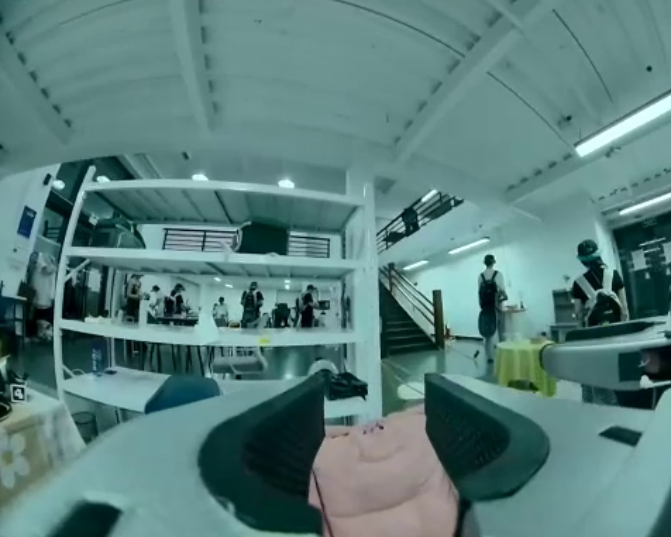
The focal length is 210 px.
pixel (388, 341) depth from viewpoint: 3.57 meters
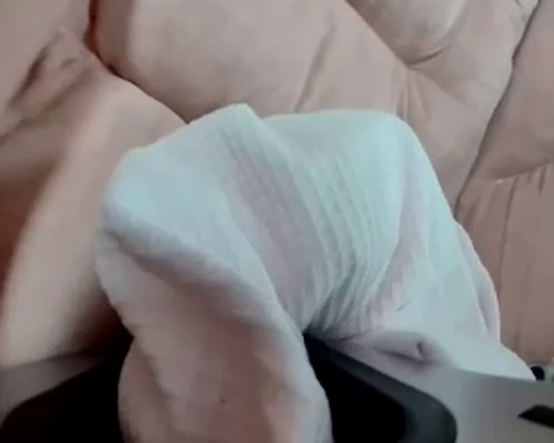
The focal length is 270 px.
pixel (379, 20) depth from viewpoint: 0.18 meters
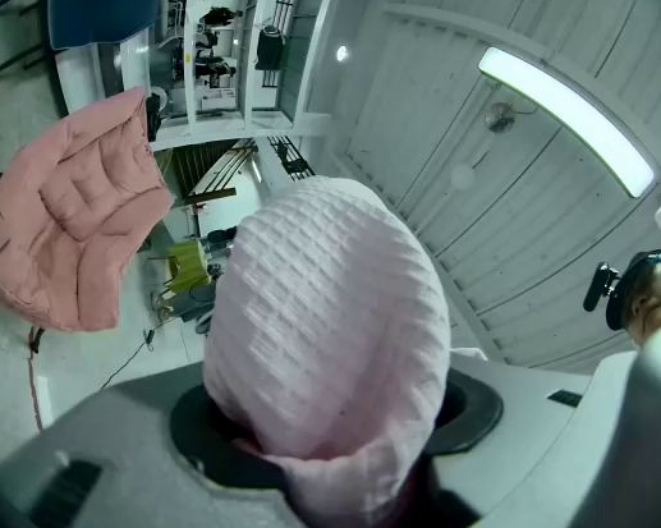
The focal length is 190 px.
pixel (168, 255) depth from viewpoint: 2.00 meters
